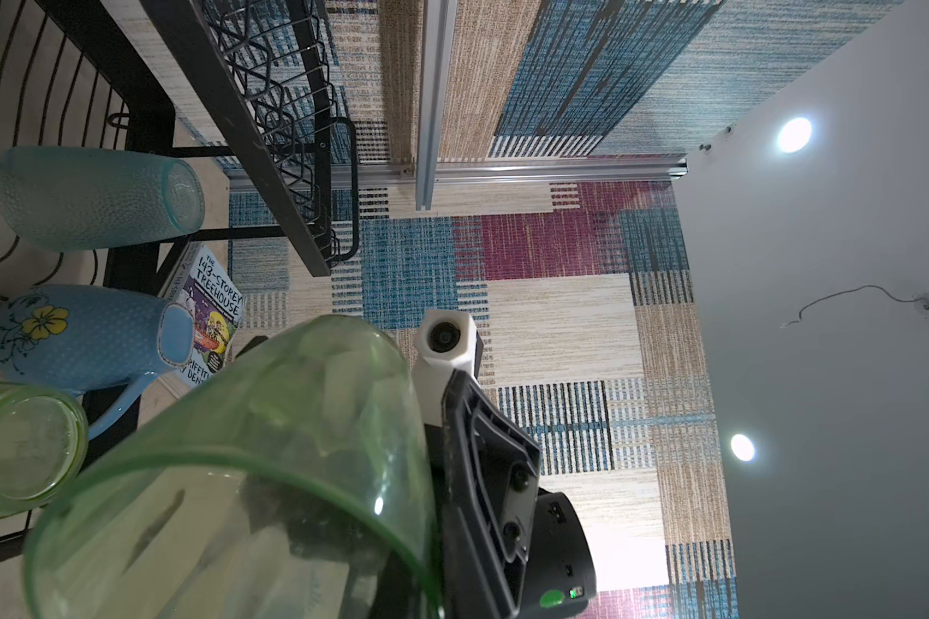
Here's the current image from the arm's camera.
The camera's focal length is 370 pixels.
On which side of the teal cup do the gripper's jaws appear in the photo, left or right?
Right
Which side of the jaws is the light-blue mug on in the picture, left or right?
Left
Based on this camera view, which vertical direction (up or down) moves the gripper away from the teal cup?
Down
Starting at the teal cup in the picture, would you move down or up to reach the light-blue mug?
Down
